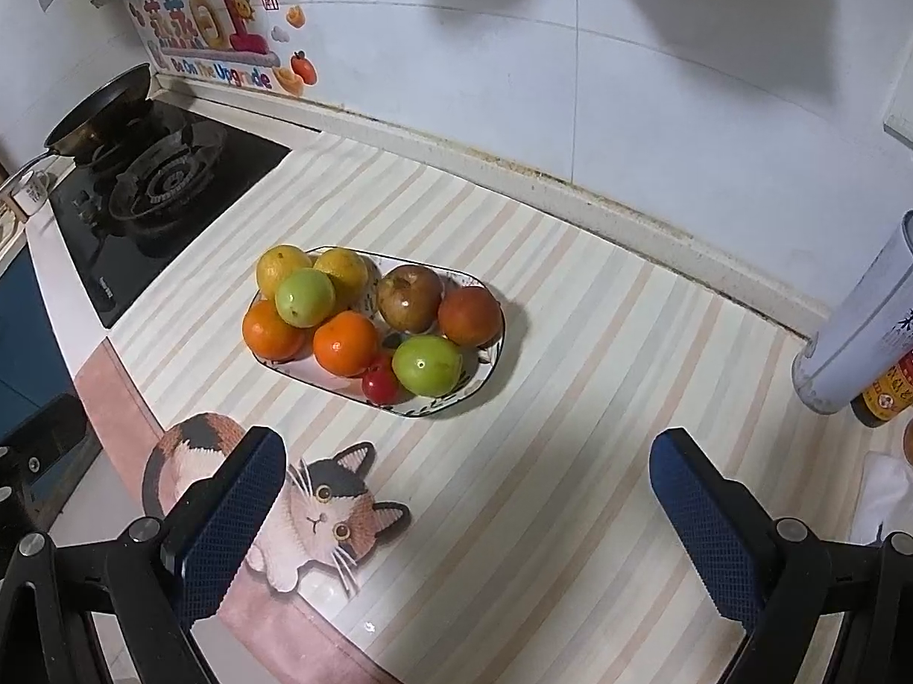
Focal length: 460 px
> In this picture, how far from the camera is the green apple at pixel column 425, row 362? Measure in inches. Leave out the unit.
14.7
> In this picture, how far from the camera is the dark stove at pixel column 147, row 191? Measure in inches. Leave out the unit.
25.1
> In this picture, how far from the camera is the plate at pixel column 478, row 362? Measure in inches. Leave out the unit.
16.1
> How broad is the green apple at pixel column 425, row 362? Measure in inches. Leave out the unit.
2.3
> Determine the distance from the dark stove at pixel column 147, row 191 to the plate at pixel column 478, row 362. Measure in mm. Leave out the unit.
650
